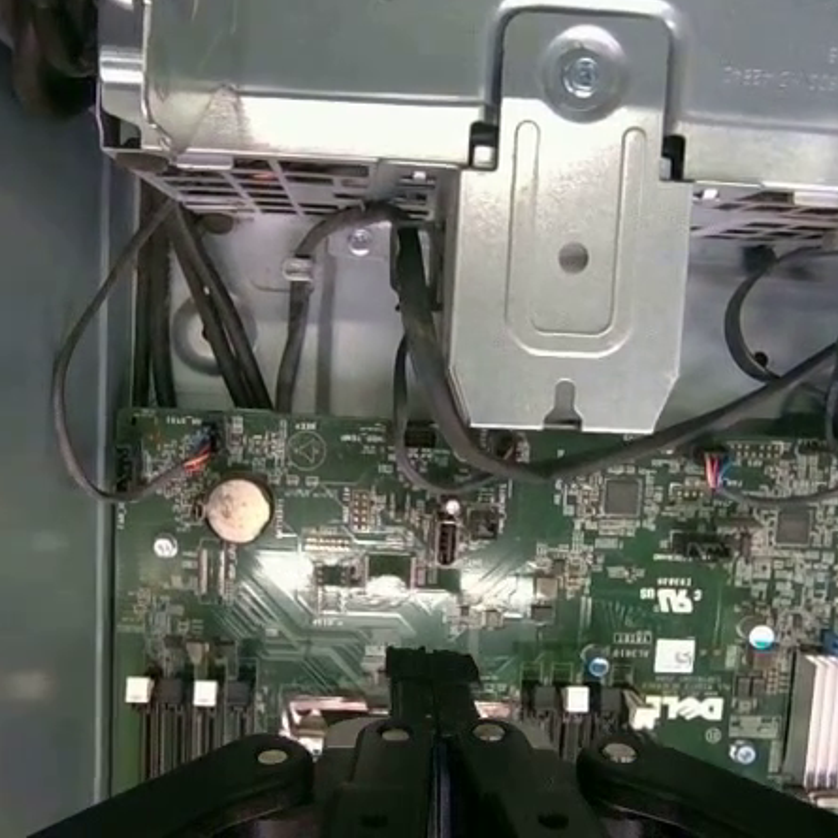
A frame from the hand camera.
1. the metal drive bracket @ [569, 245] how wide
4.9 centimeters.
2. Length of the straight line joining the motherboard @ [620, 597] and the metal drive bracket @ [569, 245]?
14.1 centimeters.
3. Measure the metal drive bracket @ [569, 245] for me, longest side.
8.3 centimeters.
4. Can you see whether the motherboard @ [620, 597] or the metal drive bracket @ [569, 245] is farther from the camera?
The motherboard.
